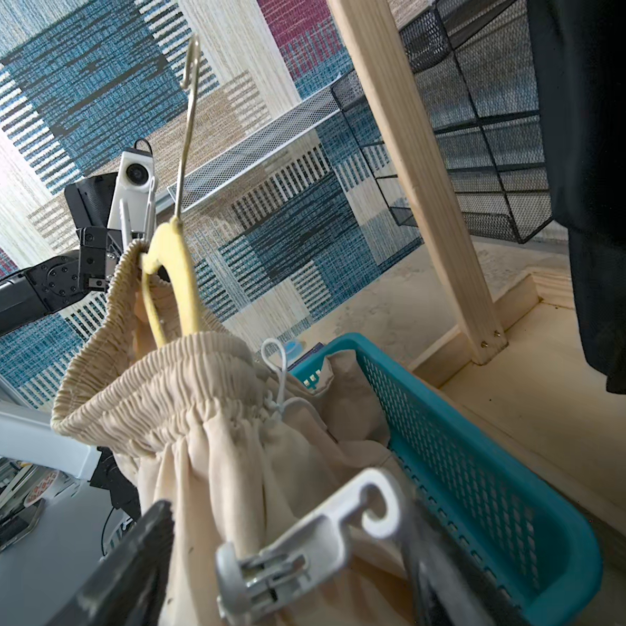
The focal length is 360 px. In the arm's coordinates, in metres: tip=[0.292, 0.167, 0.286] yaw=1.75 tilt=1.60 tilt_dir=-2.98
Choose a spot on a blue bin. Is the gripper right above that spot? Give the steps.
Blue bin: pixel (527, 537)
Where the gripper would land: below the picture
Offset right in the picture ≈ 0.070 m
Offset up in the picture ≈ 0.101 m
Picture right, in the arm's axes = (cos(yaw), sin(yaw)) = (cos(1.75), sin(1.75)) = (-0.178, 0.984)
Picture up, in the arm's axes = (-sin(yaw), cos(yaw)) = (-0.984, -0.178)
Move = offset right * picture right + offset up * picture up = 0.070 * (-0.178, 0.984) + 0.101 * (-0.984, -0.178) = (-0.112, 0.051) m
Target = tip + move = (0.292, 0.167) + (-0.112, 0.051) = (0.180, 0.218) m
Distance to move = sqrt((-0.112)^2 + 0.051^2) = 0.123 m
Lined up (within 0.02 m)? 0.123 >= 0.02, so no
